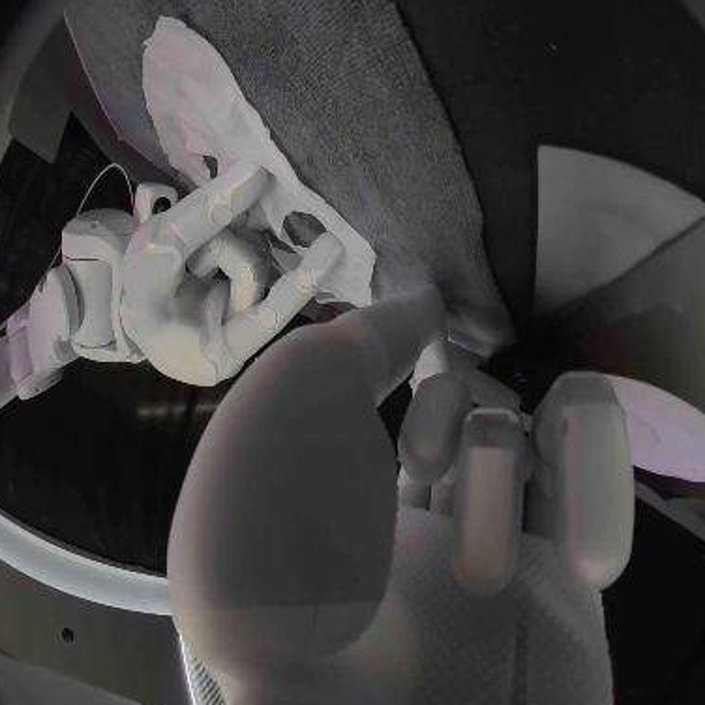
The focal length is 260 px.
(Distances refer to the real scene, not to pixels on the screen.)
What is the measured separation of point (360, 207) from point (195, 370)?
14.1 centimetres

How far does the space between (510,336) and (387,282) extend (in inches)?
3.00

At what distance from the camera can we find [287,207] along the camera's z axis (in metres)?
0.148

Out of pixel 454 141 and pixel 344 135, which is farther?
pixel 344 135

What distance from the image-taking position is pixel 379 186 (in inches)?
3.44

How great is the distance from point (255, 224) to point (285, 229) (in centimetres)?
2.7

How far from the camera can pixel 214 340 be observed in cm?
16.1

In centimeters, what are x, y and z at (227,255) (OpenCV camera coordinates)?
(-8.5, -5.4, 16.2)

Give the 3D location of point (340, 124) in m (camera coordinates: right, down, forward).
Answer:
(-0.005, -0.059, 0.072)

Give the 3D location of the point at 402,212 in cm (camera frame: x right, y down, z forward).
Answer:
(1.8, -4.3, 9.2)

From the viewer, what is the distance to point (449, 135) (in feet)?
0.178

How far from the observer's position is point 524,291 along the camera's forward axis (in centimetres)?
8.1

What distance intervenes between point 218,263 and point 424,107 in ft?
0.524

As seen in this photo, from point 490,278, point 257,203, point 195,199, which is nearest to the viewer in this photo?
point 490,278

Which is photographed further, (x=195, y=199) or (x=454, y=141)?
(x=195, y=199)

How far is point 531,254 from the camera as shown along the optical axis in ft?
0.217

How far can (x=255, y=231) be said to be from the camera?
0.189 meters

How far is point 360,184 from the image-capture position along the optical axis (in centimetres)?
9.3

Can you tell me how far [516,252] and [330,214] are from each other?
0.089 m

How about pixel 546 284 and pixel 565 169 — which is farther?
pixel 546 284

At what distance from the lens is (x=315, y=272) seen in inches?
6.12

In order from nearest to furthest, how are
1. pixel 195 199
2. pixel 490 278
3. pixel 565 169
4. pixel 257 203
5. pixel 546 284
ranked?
1. pixel 565 169
2. pixel 546 284
3. pixel 490 278
4. pixel 195 199
5. pixel 257 203

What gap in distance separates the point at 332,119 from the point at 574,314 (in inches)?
3.77
